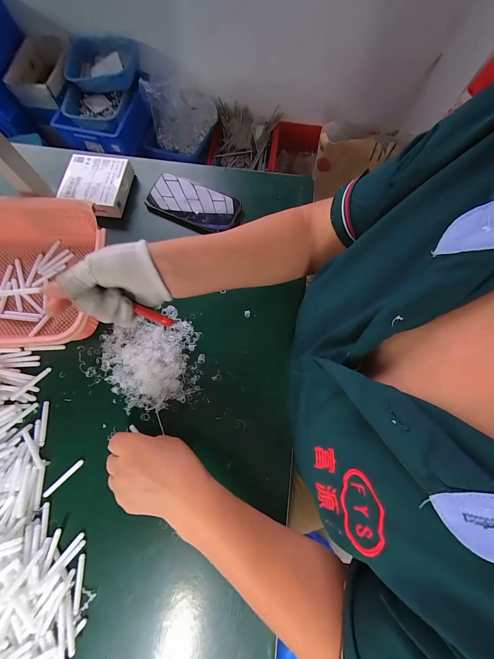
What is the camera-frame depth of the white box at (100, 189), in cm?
43.6
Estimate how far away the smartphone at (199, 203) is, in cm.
44.2
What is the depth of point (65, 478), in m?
0.33
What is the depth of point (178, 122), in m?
1.01
